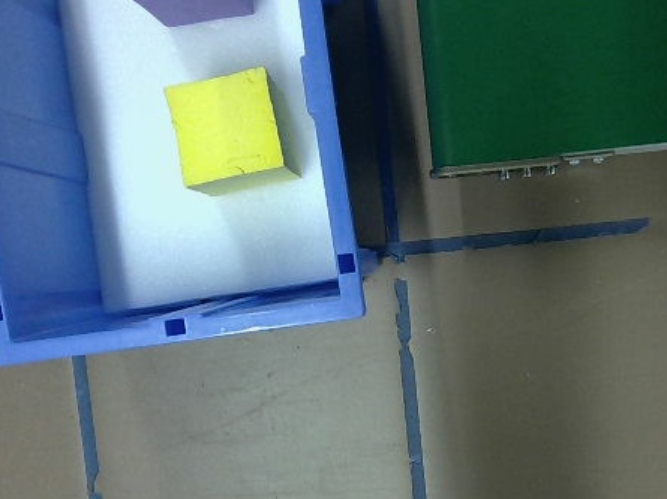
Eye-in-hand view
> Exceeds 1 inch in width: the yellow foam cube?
yep
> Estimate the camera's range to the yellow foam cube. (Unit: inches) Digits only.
16
